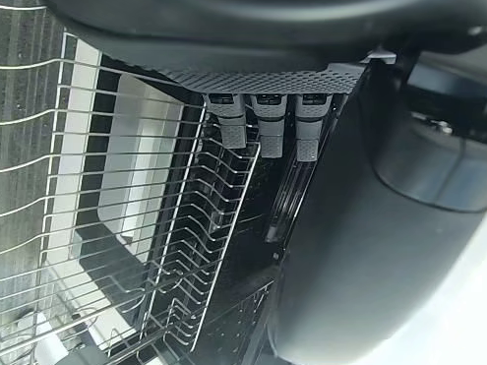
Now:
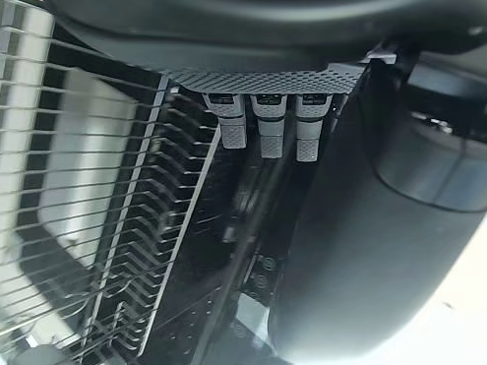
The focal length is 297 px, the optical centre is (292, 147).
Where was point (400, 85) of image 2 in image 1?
on the gripper
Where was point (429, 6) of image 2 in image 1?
on the gripper
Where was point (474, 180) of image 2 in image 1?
on the gripper
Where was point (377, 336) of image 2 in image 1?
on the gripper
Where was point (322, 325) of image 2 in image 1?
moved
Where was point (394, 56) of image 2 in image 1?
on the gripper
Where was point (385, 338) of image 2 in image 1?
on the gripper
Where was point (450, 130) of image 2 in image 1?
on the gripper
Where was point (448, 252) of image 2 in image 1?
on the gripper
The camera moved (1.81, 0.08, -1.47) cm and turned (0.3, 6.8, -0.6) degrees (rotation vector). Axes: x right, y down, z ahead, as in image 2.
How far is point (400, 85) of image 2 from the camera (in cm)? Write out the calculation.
In image 1: it moves with the camera, so can't triangulate
Depth by eye ≈ 5.4 cm
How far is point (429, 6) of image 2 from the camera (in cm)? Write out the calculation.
In image 1: it moves with the camera, so can't triangulate
Depth by eye ≈ 5.0 cm
